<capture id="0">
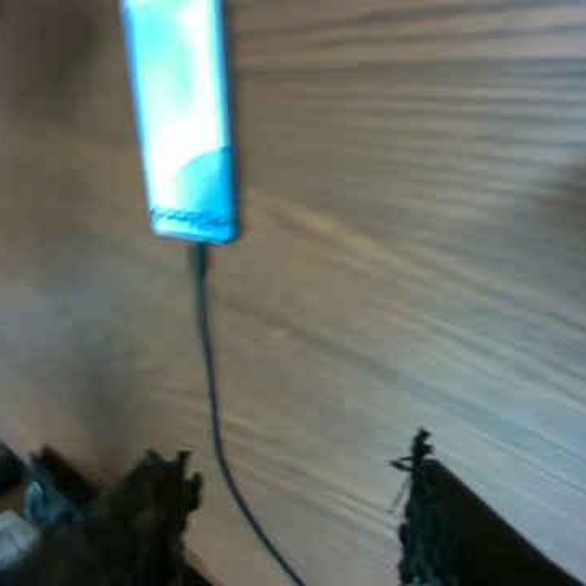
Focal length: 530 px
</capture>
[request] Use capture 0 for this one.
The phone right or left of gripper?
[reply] left
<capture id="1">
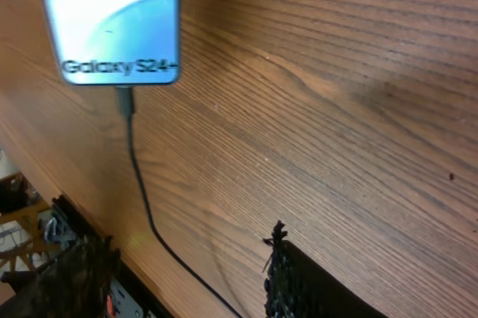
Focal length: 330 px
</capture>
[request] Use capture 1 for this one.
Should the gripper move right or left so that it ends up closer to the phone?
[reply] left
